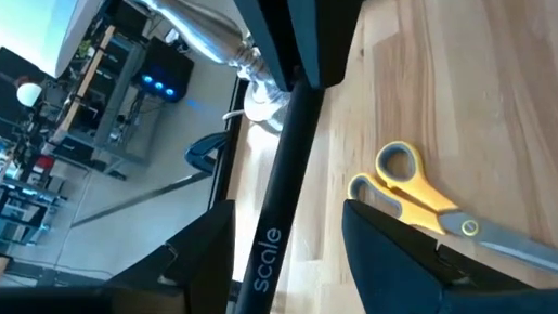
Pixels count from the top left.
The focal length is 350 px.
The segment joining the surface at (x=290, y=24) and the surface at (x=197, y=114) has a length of 118.5 inches.
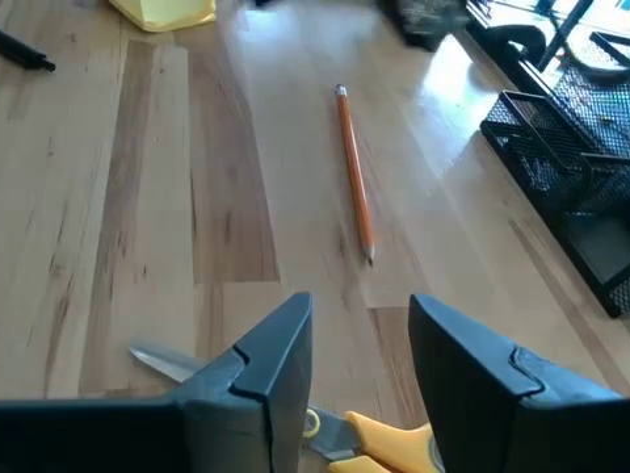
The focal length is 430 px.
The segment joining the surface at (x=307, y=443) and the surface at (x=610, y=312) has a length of 8.7 inches.
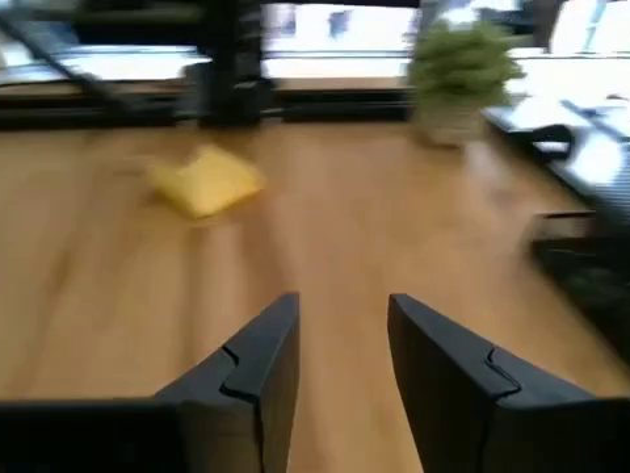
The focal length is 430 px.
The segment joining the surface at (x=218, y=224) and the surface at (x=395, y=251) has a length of 6.5 inches.
